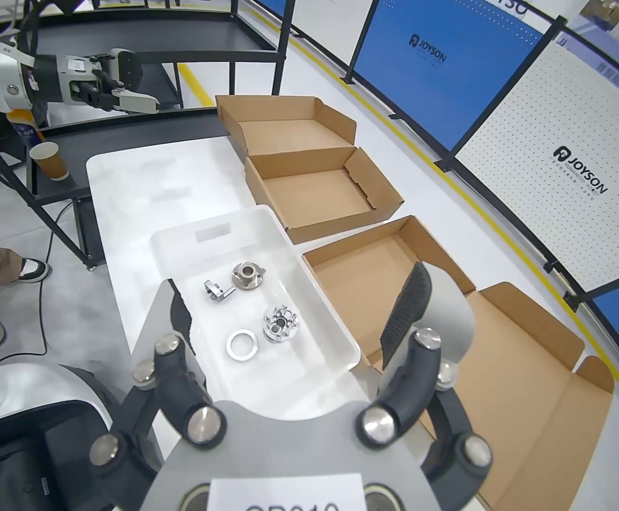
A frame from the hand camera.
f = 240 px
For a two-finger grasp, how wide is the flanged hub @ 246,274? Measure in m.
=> 0.054 meters
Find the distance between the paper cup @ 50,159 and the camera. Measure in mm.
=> 627 millimeters
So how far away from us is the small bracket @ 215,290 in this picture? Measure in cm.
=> 38.7 centimeters
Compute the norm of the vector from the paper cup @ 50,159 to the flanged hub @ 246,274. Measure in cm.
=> 71.2 centimeters
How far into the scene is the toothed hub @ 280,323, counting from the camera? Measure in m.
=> 0.387 meters
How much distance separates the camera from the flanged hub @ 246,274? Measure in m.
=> 0.425 meters
